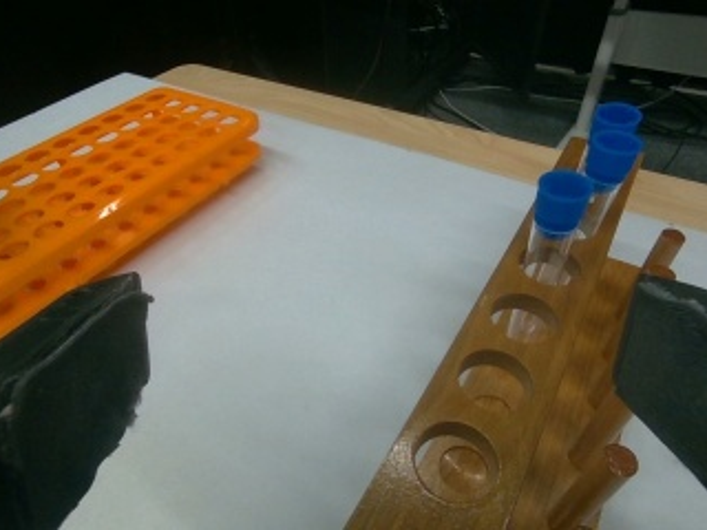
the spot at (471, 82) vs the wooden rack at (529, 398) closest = The wooden rack at (529, 398)
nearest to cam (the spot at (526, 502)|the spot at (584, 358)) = The spot at (526, 502)
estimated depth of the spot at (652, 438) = 226 millimeters
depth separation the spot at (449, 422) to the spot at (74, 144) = 211 millimeters
